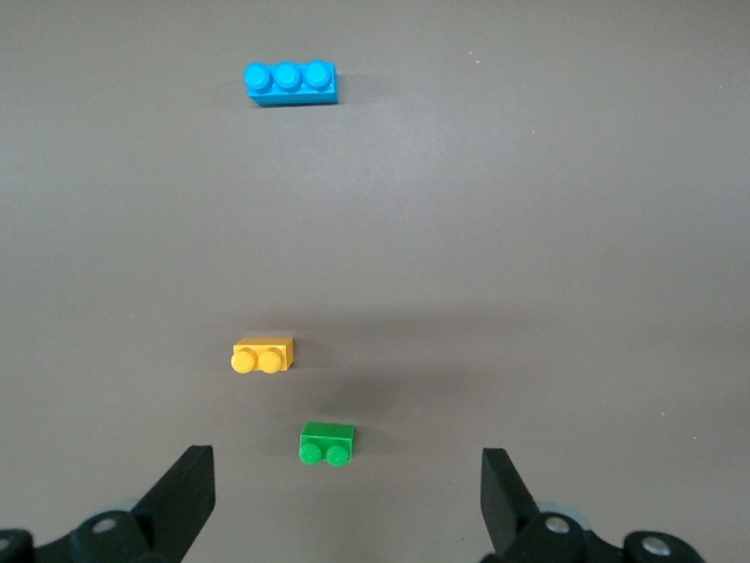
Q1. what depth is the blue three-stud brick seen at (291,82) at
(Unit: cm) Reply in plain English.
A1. 47.2 cm.

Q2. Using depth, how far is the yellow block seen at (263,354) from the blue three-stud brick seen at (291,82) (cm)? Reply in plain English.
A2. About 29.6 cm apart.

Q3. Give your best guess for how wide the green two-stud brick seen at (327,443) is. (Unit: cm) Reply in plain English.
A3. Just about 6.4 cm.

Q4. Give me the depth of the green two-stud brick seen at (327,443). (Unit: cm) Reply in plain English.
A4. 53.7 cm.

